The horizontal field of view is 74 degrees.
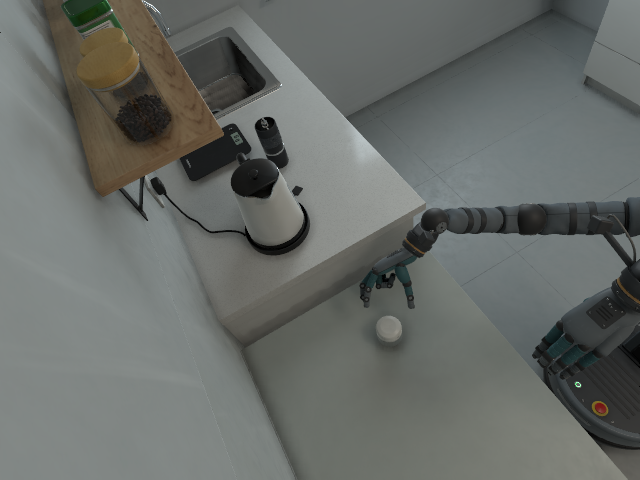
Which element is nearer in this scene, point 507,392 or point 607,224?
point 607,224

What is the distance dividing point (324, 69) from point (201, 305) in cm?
183.3

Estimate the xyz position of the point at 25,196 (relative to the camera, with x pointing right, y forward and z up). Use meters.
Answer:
(-0.304, 0.441, 0.045)

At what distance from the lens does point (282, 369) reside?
3.555 feet

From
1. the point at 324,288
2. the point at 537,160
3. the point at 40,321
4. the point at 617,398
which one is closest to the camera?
the point at 40,321

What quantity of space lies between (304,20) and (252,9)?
28.6 centimetres

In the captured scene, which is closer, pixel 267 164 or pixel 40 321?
pixel 40 321

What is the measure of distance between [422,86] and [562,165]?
3.292 ft

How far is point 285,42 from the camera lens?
85.82 inches

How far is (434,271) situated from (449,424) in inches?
15.13

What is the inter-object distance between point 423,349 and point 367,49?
1955mm

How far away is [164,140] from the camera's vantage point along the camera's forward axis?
27.56 inches

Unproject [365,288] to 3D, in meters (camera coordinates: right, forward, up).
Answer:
(0.108, 1.016, -0.115)

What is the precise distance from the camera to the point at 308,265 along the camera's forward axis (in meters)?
1.11

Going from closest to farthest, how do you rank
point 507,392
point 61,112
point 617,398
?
point 61,112, point 507,392, point 617,398

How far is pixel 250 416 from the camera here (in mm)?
855

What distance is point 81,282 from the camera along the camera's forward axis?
458 millimetres

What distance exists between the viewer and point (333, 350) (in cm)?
108.5

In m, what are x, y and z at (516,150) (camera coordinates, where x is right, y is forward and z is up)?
(1.071, 2.330, 0.488)

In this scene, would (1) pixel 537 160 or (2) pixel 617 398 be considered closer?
(2) pixel 617 398

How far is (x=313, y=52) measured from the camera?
2.30 meters

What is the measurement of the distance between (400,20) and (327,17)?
48.4cm

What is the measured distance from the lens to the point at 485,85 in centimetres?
265.1
